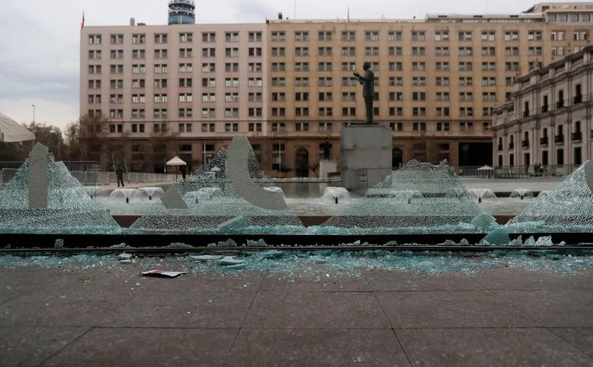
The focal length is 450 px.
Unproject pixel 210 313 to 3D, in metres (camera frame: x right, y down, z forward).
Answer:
(-0.68, 1.03, 3.58)

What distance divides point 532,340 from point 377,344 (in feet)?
3.38

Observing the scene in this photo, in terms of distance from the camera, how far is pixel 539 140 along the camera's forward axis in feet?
205

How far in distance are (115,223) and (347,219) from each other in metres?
4.05

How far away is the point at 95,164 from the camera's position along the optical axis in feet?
124

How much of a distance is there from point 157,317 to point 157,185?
32723mm

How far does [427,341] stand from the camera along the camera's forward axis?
9.77 ft

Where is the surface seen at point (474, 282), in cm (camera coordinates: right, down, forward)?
(180, 100, 459)

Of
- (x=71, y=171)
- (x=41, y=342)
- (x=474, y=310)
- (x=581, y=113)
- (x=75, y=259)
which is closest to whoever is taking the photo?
(x=41, y=342)

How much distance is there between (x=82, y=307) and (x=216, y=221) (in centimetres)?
394

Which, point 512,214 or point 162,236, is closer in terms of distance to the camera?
point 162,236

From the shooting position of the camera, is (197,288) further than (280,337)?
Yes

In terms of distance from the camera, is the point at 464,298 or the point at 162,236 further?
the point at 162,236

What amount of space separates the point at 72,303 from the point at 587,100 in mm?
60306

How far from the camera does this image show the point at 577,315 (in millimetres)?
3506

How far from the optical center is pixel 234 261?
5.63 meters

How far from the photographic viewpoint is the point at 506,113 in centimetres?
7262

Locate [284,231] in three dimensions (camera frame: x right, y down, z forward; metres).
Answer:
(-0.20, 0.77, 7.30)

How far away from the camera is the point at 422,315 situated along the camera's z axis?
352cm

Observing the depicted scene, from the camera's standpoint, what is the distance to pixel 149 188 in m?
22.3

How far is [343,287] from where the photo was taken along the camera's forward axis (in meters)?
4.43

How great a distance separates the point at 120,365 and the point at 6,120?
12585 millimetres

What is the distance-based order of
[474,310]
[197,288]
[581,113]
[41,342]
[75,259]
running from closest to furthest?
[41,342]
[474,310]
[197,288]
[75,259]
[581,113]
